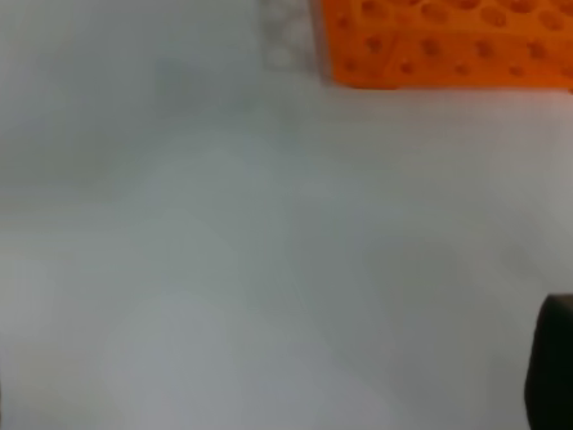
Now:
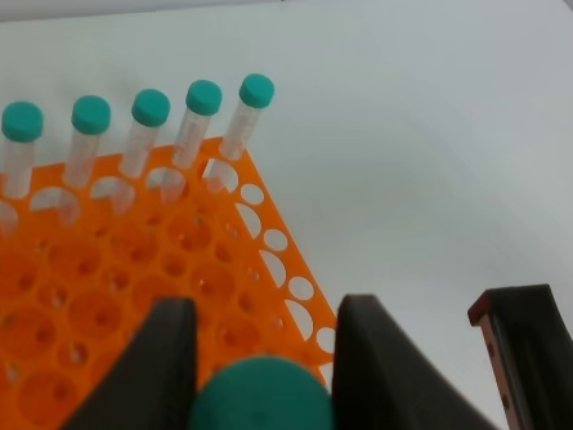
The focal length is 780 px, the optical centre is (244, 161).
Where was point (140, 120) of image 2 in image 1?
out of view
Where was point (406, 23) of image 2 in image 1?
out of view
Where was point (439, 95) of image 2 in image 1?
out of view
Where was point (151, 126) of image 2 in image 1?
out of view
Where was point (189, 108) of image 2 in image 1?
out of view
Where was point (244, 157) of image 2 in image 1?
out of view
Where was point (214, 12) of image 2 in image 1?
out of view
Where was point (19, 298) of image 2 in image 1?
out of view
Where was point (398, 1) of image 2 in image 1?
out of view
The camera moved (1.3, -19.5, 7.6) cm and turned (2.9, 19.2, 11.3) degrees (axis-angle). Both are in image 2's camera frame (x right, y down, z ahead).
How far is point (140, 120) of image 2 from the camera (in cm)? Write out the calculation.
Match in image 1: out of view, so can't triangulate
Estimated depth ≈ 45.4 cm
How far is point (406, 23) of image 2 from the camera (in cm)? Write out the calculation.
Match in image 1: out of view, so can't triangulate
Estimated depth ≈ 81.7 cm
